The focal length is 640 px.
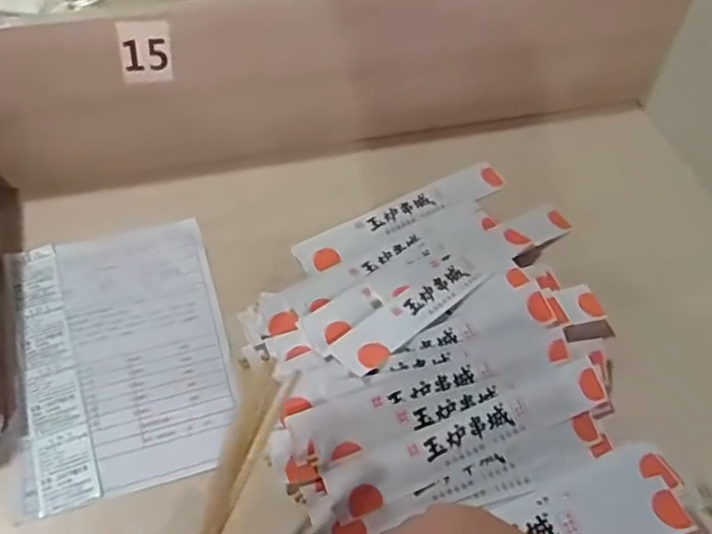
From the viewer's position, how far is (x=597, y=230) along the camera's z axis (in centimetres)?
82.4

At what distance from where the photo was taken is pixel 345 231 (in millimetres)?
730

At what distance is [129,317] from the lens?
2.089ft

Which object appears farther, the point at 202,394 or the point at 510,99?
the point at 510,99

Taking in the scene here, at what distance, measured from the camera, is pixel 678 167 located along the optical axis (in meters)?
0.795

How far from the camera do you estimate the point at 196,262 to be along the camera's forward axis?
67.8 centimetres

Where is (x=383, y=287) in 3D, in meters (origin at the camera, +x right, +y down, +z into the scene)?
(0.028, 0.021, 0.655)

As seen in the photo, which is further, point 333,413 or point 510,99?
point 510,99

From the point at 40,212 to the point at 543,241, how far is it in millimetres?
569

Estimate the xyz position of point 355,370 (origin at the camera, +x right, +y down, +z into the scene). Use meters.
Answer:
(-0.001, 0.093, 0.578)

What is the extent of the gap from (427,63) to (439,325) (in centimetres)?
40.1

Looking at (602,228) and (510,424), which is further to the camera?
(602,228)

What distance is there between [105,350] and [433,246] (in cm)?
35.7

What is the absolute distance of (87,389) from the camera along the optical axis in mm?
590

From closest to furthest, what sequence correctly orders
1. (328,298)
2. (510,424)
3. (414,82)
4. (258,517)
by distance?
(258,517)
(510,424)
(328,298)
(414,82)

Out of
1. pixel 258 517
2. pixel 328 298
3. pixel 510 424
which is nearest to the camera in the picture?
pixel 258 517

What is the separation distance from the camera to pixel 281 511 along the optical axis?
540 mm

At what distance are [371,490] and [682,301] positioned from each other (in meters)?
0.470

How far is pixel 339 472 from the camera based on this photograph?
54.4 centimetres

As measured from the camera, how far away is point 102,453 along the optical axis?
0.556 m

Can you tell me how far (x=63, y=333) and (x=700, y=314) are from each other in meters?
0.710

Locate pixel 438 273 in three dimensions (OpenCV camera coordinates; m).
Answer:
(0.086, 0.007, 0.677)

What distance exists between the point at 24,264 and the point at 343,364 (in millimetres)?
360
